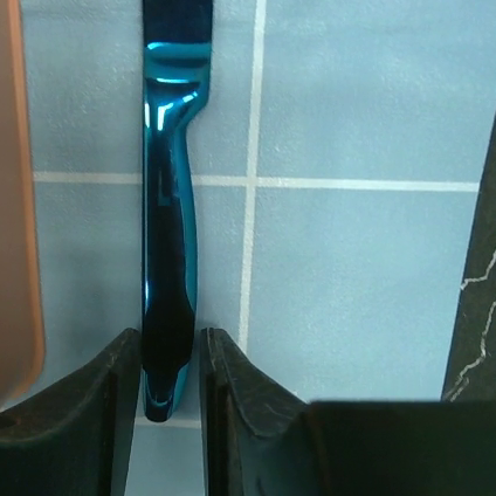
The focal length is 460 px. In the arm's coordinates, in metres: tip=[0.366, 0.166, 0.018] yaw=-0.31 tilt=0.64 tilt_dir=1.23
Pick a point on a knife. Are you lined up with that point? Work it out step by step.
Knife: at (177, 26)
Spot straight below the gripper: (170, 336)
Offset right in the image ≈ 0.002 m
Offset up in the image ≈ 0.091 m
Image right, in the arm's axes = (cos(yaw), sin(yaw)) = (cos(-0.31), sin(-0.31)) = (0.952, -0.305)
Image up, in the arm's axes = (-sin(yaw), cos(yaw)) = (0.305, 0.952)
Move = offset right × image right + offset up × image up = 0.002 × (0.952, -0.305) + 0.091 × (0.305, 0.952) = (0.030, 0.086) m
Target = tip + move = (0.366, 0.166) + (0.030, 0.086) = (0.396, 0.252) m
Distance to move = √(0.030² + 0.086²) = 0.091 m
Lined up (within 0.02 m)? 0.091 ≥ 0.02, so no
